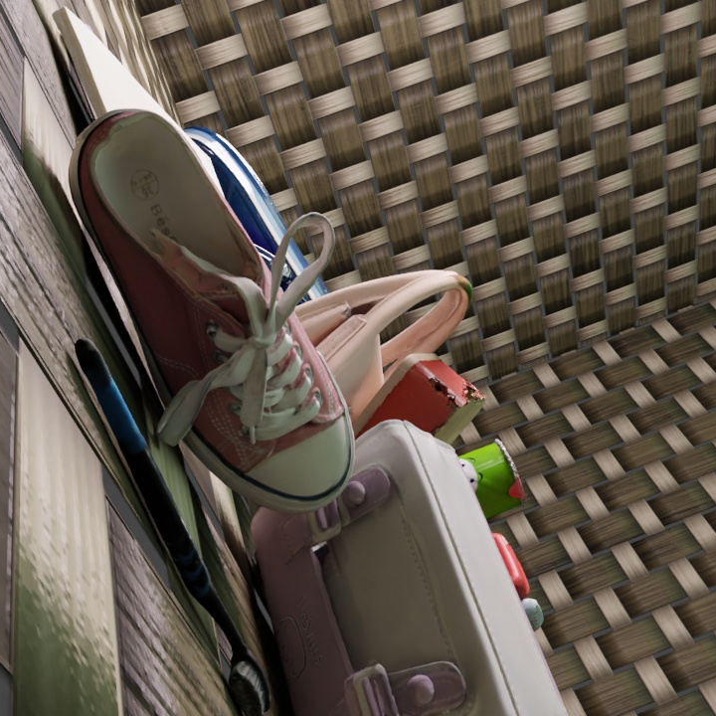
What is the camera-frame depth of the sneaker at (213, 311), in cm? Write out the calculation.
Edge pixels: (156, 114), (297, 513)
True span parallel to the image plane ~ 21.3 cm
Span in the image = sqrt((297 - 156)**2 + (513 - 114)**2) = 423 px
Focal length ~ 910 px
Depth = focal length * true span / span in the image = 910 * 21.3 / 423 = 45.8 cm
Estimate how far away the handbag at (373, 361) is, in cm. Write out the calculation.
Edge pixels: (325, 361), (472, 287)
True span parallel to the image plane ~ 13.5 cm
Span in the image = sqrt((472 - 325)**2 + (361 - 287)**2) = 165 px
Depth = focal length * true span / span in the image = 910 * 13.5 / 165 = 74.5 cm
